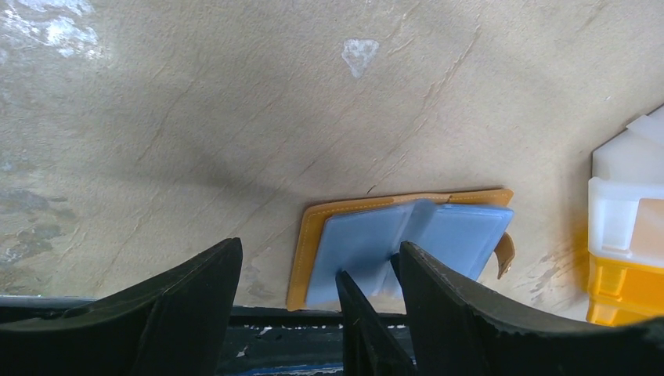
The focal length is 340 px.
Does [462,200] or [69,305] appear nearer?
[69,305]

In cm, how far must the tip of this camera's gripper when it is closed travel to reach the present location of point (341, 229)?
6.0

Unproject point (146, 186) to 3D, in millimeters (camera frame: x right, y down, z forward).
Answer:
(-87, -2, 153)

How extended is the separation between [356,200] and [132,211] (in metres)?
0.118

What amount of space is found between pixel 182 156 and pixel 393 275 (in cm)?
17.4

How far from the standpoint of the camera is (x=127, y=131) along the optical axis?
0.135 meters

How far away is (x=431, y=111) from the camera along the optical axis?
0.182 m

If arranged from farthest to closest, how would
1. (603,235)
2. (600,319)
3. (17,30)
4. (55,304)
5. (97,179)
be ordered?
(600,319) → (603,235) → (55,304) → (97,179) → (17,30)

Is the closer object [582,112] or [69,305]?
[69,305]

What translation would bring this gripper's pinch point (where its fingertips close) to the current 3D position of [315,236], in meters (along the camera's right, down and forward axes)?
(-0.005, 0.004, 0.060)

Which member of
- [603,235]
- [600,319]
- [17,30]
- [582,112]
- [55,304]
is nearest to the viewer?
[17,30]

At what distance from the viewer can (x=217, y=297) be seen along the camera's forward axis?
0.115 m

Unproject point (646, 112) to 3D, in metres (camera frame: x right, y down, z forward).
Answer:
(0.233, -0.059, 0.251)

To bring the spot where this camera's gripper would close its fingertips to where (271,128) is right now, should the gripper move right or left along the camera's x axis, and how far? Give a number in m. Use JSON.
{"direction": "left", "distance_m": 0.023}

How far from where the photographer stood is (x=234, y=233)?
7.45 inches

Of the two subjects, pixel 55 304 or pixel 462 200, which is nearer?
pixel 55 304

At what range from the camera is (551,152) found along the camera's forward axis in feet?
0.794

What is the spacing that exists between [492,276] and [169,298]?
328mm

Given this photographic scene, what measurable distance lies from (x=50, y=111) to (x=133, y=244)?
7.4cm

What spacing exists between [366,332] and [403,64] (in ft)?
0.461

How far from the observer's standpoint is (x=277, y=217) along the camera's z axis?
19.2 centimetres

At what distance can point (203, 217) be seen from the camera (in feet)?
0.574

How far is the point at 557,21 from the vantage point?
0.174 meters

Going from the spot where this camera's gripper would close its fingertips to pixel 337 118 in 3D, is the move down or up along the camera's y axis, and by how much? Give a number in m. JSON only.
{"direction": "up", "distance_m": 0.060}

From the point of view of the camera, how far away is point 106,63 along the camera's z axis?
119mm

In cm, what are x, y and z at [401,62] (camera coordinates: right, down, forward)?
(3.0, -6.0, 15.8)

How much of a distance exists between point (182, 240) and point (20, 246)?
0.067 meters
